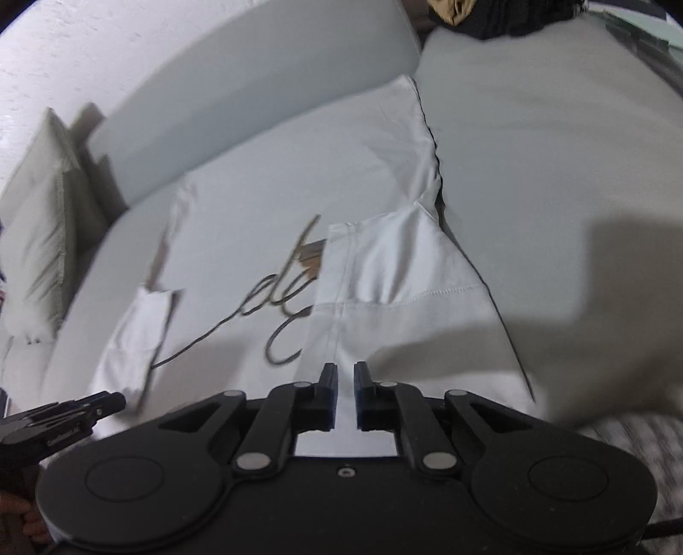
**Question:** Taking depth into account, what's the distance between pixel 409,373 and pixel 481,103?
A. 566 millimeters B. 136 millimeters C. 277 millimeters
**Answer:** C

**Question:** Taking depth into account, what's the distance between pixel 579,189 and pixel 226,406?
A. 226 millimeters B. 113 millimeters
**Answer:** A

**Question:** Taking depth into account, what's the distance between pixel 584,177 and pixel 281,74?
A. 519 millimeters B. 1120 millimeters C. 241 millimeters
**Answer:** A

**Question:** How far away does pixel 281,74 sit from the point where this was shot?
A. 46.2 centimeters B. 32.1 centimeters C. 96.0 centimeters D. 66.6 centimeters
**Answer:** A

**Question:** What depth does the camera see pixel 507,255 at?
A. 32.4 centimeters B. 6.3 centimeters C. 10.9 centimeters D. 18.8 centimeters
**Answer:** D

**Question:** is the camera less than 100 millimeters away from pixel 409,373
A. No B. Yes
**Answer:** A

